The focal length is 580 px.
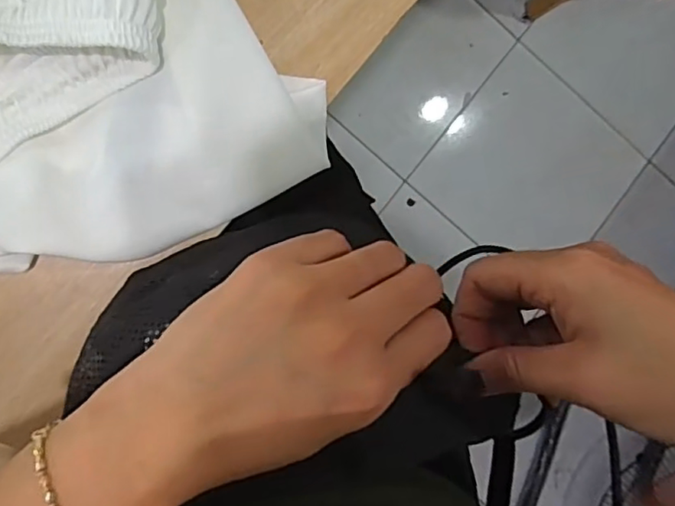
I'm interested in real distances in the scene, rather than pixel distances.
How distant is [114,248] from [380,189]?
35.75 inches

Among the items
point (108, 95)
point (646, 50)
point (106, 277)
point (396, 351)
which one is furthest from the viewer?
point (646, 50)

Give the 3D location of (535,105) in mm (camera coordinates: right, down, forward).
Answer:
(412, -322, 1287)

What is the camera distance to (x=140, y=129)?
1.020ft

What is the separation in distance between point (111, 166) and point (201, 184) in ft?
0.175

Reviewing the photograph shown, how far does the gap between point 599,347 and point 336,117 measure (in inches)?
38.04

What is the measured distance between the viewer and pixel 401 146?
48.17 inches

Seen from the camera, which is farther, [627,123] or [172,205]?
[627,123]

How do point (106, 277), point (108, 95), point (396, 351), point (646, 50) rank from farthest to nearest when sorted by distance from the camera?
1. point (646, 50)
2. point (106, 277)
3. point (108, 95)
4. point (396, 351)

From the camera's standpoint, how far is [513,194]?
1.326m

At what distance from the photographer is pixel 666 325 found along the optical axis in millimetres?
248

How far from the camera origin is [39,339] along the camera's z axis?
1.097 feet

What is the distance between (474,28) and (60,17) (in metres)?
1.092

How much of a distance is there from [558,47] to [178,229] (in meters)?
1.161

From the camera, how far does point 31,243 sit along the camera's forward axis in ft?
0.955

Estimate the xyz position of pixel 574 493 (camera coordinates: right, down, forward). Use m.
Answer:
(0.457, 0.468, 1.342)

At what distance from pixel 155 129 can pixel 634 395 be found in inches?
9.91

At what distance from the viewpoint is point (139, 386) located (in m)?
0.217

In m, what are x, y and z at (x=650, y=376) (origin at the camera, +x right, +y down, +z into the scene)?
(0.112, 0.043, 0.245)

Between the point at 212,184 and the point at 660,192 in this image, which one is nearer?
the point at 212,184

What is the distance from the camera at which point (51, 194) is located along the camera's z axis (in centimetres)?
29.6

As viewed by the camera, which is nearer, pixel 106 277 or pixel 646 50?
pixel 106 277

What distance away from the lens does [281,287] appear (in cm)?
21.3
